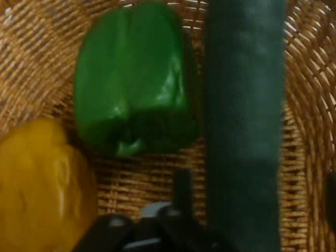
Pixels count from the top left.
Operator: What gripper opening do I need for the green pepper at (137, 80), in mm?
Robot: The green pepper at (137, 80): about 66 mm.
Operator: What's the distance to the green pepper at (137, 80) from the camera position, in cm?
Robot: That's 23.6 cm.
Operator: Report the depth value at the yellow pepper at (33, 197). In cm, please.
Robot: It's 23.4 cm away.
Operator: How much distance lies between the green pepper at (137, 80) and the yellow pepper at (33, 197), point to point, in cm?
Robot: The distance is about 7.6 cm.
